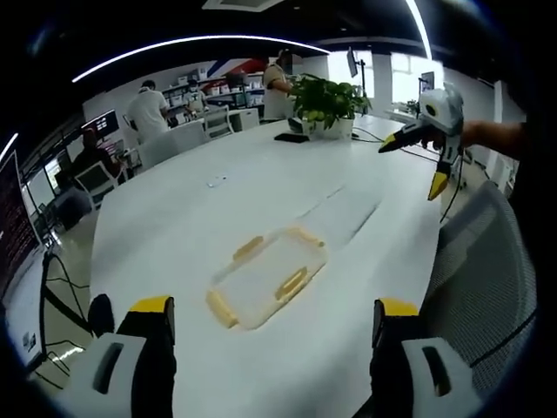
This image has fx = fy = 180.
**Question:** Quick one: the white table near [174, 227] nearer the lens than the potted plant near [325, 104]?
1) Yes
2) No
**Answer:** 1

**Question:** Give the depth of the point at [278, 252] relative to the camera.
1) 66 centimeters
2) 31 centimeters
3) 143 centimeters
4) 14 centimeters
**Answer:** 2

**Question:** I'd like to know which is nearer the camera: the point at [328, 183] or the point at [159, 82].
1) the point at [328, 183]
2) the point at [159, 82]
**Answer:** 1

